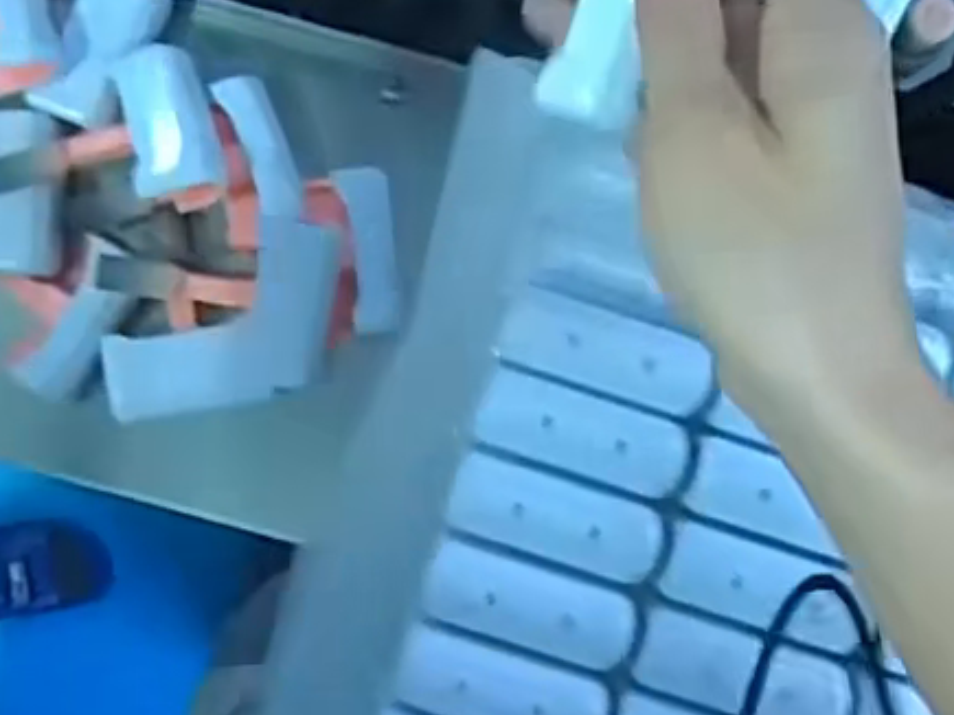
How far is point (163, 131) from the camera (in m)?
0.571
